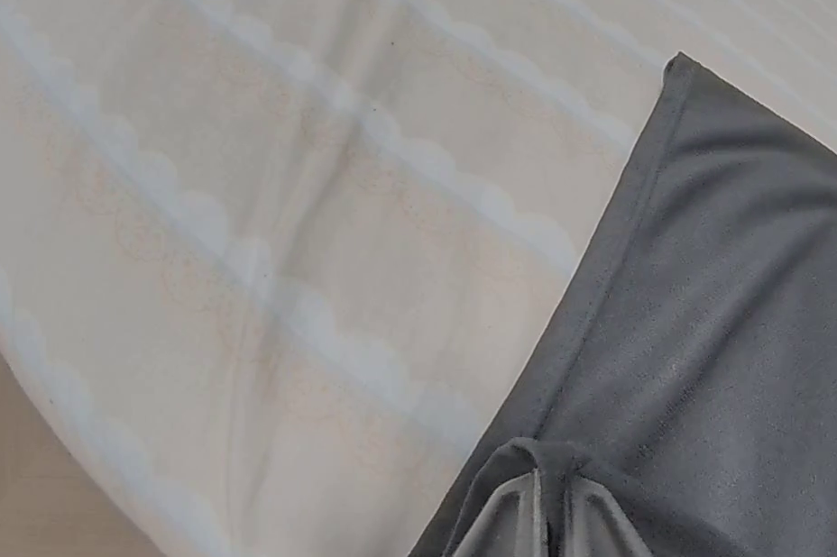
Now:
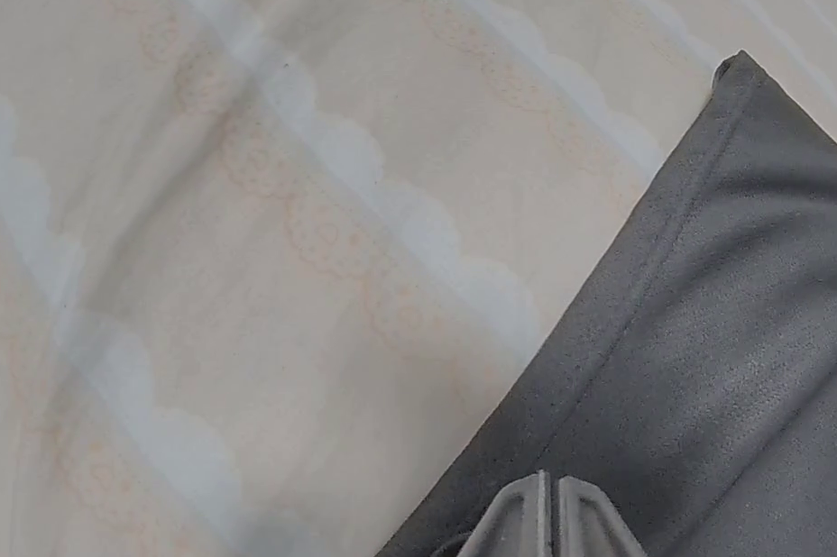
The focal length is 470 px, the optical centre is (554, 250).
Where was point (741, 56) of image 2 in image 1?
[680, 56]
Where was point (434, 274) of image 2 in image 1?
[503, 227]
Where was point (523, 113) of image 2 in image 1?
[536, 121]
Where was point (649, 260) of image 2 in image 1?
[638, 203]
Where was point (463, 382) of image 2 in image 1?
[535, 289]
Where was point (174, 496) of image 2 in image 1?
[361, 387]
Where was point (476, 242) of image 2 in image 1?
[525, 205]
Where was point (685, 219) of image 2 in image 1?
[658, 175]
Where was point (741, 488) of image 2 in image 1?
[733, 347]
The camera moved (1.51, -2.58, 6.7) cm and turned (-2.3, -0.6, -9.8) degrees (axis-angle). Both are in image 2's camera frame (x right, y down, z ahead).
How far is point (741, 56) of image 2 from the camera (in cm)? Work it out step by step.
In image 1: (680, 56)
Lens distortion: too large to triangulate
Depth ≈ 19.5 cm
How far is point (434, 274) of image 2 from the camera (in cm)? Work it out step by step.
In image 1: (503, 227)
Lens distortion: small
Corrected for the turn = (503, 227) rotated by (2.3, 0.6, 9.8) degrees = (514, 200)
Parallax in x = 514 − 434 = 80 px
Pixels from centre = 514 − 554 = -40 px
Depth = (focal length × move right − pixels from centre × move ahead) / parallax = (470 × 1.51 − (-40) × 6.7) / 80 = (709.7 − (-268)) / 80 = 977.7 / 80 = 12.2 cm
